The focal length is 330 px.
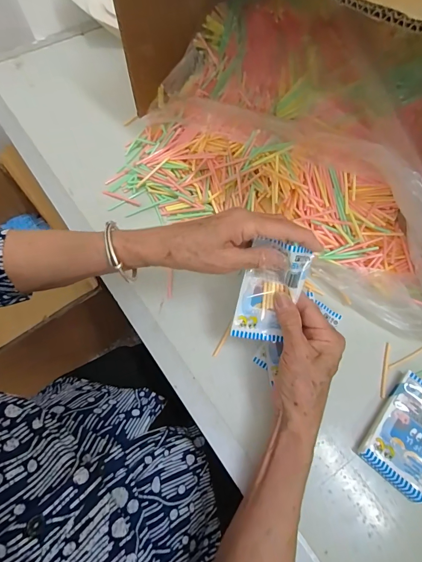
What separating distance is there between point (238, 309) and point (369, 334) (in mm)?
182

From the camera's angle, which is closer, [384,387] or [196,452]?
[384,387]

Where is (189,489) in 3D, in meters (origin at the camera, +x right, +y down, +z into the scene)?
(-0.022, 0.238, 0.379)

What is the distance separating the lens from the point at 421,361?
1.190ft

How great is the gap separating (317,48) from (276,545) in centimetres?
54.9

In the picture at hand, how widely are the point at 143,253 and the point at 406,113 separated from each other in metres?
0.36

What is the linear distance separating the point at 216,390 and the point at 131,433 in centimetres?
10.6

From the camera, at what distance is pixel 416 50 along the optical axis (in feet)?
1.28

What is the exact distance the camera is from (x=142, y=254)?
29.1cm

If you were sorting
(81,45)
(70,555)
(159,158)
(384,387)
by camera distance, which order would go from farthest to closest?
(81,45)
(159,158)
(384,387)
(70,555)

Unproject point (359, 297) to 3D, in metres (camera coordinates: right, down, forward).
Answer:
(0.180, 0.020, 0.378)

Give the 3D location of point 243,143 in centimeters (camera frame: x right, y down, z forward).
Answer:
(4.8, -19.4, 45.8)

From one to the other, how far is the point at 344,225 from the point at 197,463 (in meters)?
0.35

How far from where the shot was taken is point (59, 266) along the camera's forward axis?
31.6 cm

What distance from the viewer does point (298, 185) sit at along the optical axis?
1.366 ft

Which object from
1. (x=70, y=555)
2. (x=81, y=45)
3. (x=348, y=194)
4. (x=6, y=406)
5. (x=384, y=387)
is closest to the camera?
(x=70, y=555)

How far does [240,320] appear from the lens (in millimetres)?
322

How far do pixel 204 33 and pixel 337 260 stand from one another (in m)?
0.38

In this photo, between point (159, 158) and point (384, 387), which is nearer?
point (384, 387)

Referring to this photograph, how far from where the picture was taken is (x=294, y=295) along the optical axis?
310 mm

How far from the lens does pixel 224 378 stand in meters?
0.37

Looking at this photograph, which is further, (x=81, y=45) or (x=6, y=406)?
(x=81, y=45)

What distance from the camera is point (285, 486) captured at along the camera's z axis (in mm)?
275
